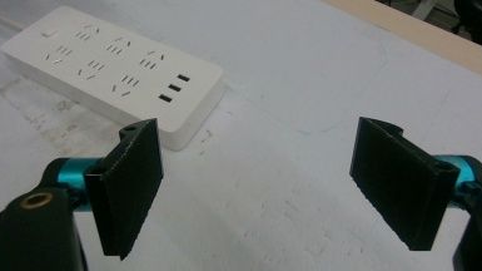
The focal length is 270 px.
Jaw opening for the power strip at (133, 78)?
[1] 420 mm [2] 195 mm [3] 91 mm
[3]
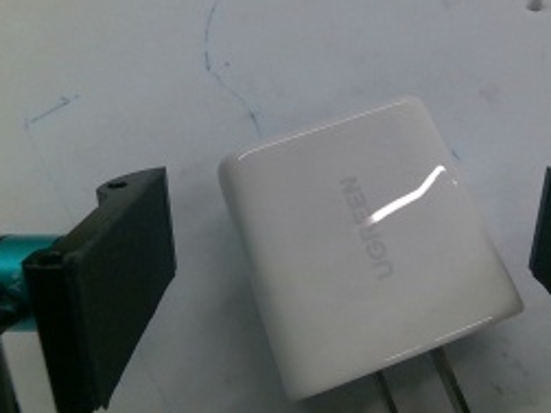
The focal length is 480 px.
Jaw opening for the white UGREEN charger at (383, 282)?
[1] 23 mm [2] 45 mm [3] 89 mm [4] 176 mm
[2]
